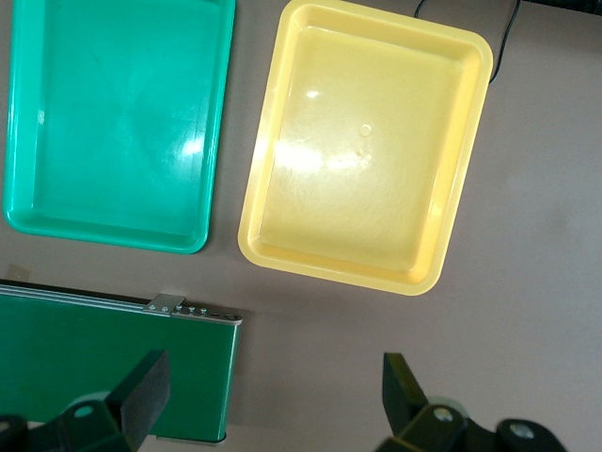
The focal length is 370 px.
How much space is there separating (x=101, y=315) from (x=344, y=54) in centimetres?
43.4

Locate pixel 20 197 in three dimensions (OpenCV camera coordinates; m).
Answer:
(-0.358, -0.038, 0.456)

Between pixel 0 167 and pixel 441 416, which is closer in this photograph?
pixel 441 416

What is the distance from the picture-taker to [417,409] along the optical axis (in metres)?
0.112

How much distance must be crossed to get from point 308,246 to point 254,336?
0.146 meters

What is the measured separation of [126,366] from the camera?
0.426 metres

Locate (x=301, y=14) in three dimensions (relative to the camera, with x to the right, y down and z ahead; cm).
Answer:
(-0.2, -25.6, 43.5)

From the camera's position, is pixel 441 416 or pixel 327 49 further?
pixel 327 49

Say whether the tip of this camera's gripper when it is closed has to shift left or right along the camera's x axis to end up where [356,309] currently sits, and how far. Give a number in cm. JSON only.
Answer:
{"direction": "right", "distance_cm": 8.4}

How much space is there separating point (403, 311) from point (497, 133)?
26.9cm

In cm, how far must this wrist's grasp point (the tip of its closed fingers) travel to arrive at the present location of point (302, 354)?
36.1

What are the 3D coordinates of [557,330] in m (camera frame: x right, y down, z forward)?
(0.362, 0.148, 0.514)

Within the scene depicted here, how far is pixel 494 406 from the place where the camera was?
20.63 inches

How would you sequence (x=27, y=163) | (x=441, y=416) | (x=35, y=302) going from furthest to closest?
1. (x=27, y=163)
2. (x=35, y=302)
3. (x=441, y=416)

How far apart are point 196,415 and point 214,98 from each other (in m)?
0.388

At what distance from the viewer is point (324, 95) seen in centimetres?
46.6

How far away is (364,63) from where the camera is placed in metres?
0.464

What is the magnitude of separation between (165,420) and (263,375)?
0.135m

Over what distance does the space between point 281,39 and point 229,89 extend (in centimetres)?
8.9

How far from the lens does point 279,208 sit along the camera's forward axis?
48.0 centimetres

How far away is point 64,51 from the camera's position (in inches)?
17.74

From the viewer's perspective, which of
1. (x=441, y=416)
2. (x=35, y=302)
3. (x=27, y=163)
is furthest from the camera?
(x=27, y=163)

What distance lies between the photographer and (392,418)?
13.1 cm

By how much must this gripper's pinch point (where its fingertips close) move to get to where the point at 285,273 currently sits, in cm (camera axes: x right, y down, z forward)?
(-1.3, 0.2, 32.7)

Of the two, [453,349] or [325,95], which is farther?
[453,349]

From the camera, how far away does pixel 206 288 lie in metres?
0.491

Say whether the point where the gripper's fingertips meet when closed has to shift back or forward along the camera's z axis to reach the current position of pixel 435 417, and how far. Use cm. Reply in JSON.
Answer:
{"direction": "back", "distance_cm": 6.2}
